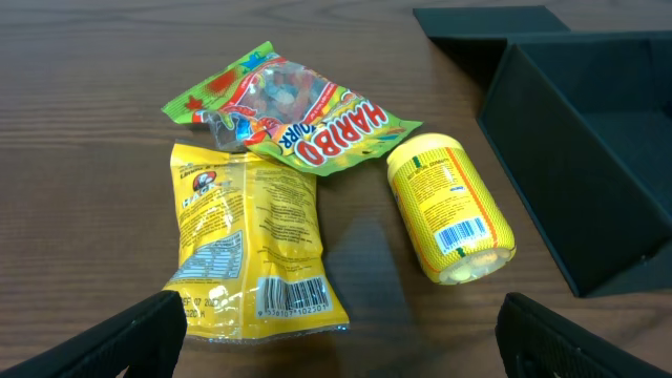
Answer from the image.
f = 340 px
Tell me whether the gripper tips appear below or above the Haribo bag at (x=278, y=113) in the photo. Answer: Below.
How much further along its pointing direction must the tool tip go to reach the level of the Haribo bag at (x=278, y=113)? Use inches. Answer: 8.8 inches.
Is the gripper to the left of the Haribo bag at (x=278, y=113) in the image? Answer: No.
